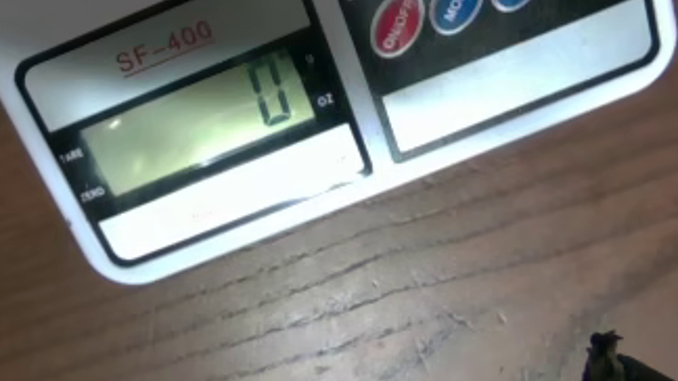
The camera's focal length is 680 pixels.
From where the picture was taken, point (383, 101) is about 161 millimeters away.
The estimated depth of point (227, 197) from the camera is 163 millimeters.
The distance between the lens and point (653, 61) is 169 millimeters.
Of point (396, 13) and point (578, 289), the lower depth value goes to point (396, 13).
The distance of point (227, 197) from point (419, 76) is about 54 millimeters.
In this image, the depth of point (277, 375) is roughly 195 millimeters.
Point (653, 61) and point (383, 101) sit about 65 millimeters from each other.
